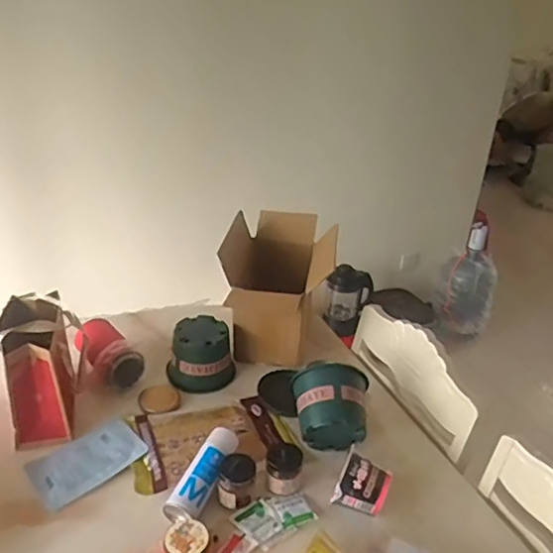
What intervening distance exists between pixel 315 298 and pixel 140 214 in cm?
77.8

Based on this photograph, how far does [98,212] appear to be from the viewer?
2.123 metres

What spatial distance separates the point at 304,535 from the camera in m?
0.850

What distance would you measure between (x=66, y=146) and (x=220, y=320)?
1.111 m

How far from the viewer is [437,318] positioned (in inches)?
108.72

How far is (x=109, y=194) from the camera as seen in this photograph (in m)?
2.114

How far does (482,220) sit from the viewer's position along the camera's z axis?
2.708 m

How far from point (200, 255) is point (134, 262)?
27.4cm

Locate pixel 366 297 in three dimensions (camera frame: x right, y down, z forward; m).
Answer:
(0.376, 0.089, 2.378)

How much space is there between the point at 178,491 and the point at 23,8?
1455 mm

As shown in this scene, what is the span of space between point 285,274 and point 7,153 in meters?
1.110

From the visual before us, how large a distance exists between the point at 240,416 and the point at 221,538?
252mm

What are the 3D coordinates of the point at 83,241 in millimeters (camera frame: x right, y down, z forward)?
(-732, -134, 2157)

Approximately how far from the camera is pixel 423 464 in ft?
3.646

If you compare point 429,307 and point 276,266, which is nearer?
point 276,266

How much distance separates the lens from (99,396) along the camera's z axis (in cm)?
112.0

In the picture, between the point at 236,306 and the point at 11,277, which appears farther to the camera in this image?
the point at 11,277

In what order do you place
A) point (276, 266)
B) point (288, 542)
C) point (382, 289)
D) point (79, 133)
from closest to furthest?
point (288, 542)
point (276, 266)
point (79, 133)
point (382, 289)

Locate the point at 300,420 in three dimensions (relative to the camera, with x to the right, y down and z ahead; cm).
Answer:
(4.4, 25.9, 101.9)

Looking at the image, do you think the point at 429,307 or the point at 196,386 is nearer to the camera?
the point at 196,386

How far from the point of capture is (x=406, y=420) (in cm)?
114.0

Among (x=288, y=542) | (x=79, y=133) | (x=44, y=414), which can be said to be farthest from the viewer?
(x=79, y=133)

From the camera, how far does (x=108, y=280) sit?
2326 mm
